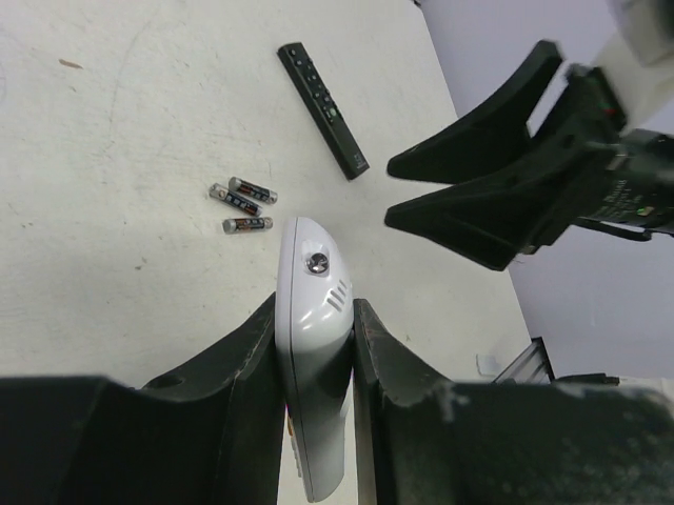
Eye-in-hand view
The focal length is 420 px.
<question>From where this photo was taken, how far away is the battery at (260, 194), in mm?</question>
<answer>Roughly 330 mm</answer>
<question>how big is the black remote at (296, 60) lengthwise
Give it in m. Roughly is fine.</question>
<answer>Roughly 0.15 m</answer>
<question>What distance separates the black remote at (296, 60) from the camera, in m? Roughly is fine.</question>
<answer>Roughly 0.41 m</answer>
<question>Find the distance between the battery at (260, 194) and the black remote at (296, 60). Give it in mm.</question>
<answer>Roughly 171 mm</answer>
